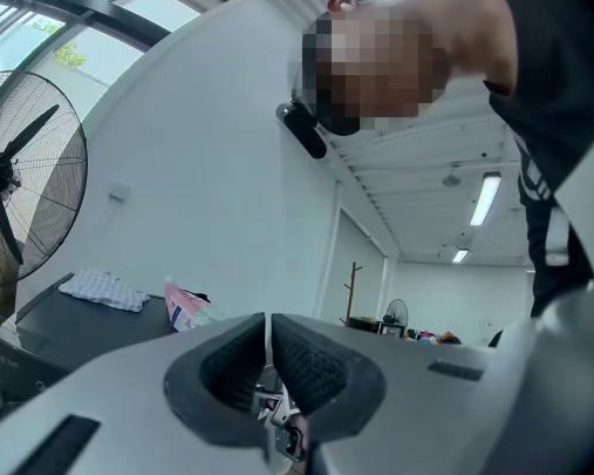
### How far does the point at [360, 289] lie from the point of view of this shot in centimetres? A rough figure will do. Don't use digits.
three hundred thirty-seven centimetres

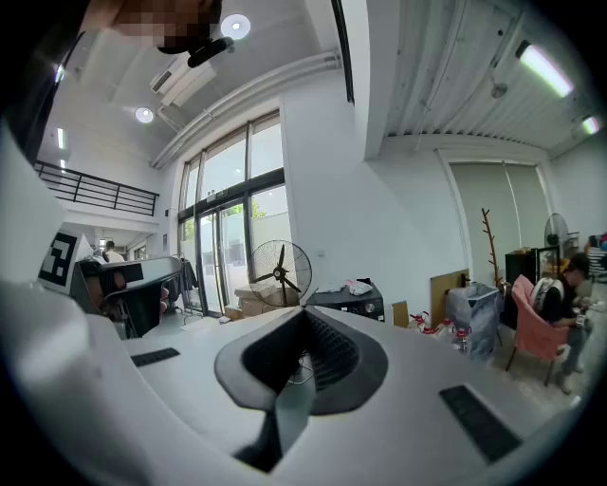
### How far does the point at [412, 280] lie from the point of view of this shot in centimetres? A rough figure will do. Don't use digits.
one hundred sixty-one centimetres

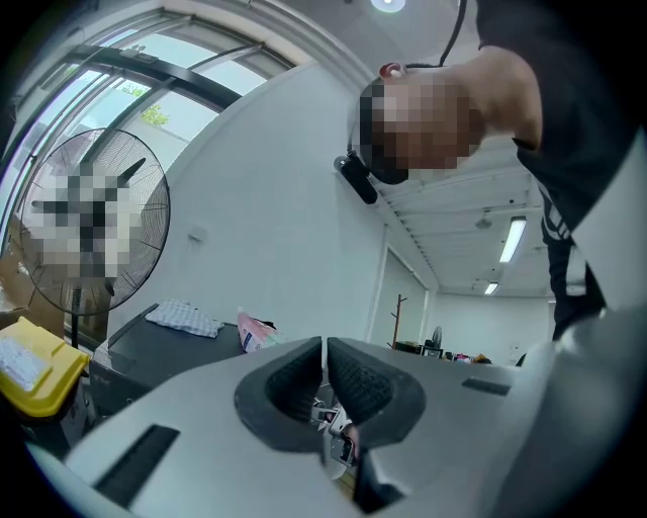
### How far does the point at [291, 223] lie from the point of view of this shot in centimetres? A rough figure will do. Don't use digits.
one hundred twenty-eight centimetres

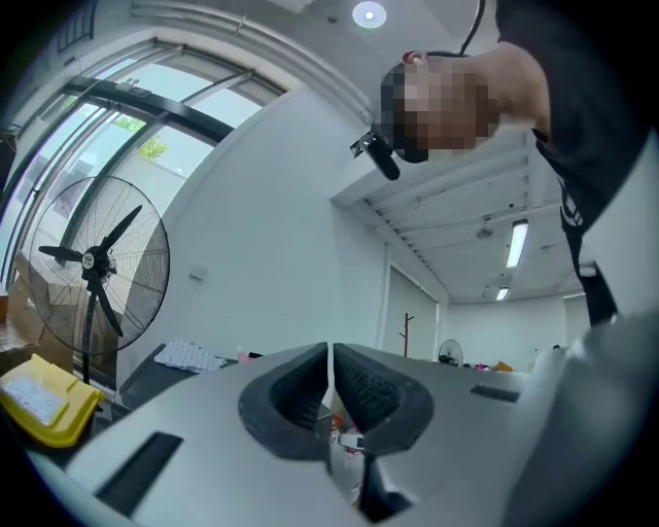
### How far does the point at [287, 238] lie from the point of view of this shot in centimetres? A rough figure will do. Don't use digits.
one hundred thirty-four centimetres

